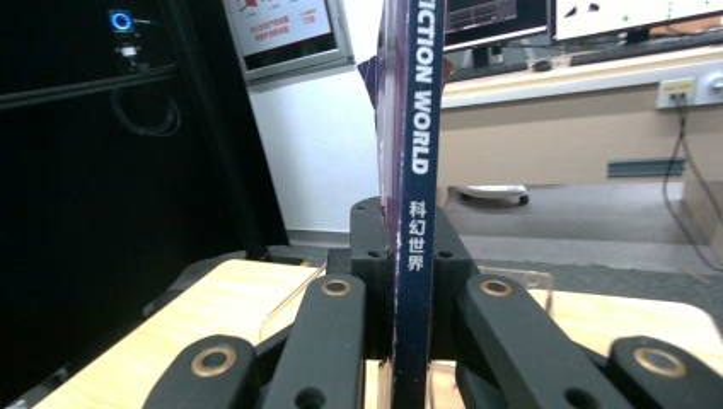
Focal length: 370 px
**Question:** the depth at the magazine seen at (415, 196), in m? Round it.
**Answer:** roughly 0.07 meters

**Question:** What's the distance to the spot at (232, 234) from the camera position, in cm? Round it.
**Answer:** roughly 198 centimeters

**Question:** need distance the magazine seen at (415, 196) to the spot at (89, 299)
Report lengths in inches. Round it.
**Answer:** roughly 66 inches

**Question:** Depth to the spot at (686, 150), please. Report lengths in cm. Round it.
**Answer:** roughly 120 centimeters

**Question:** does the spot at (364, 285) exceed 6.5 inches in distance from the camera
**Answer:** no

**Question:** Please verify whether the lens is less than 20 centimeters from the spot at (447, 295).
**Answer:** yes

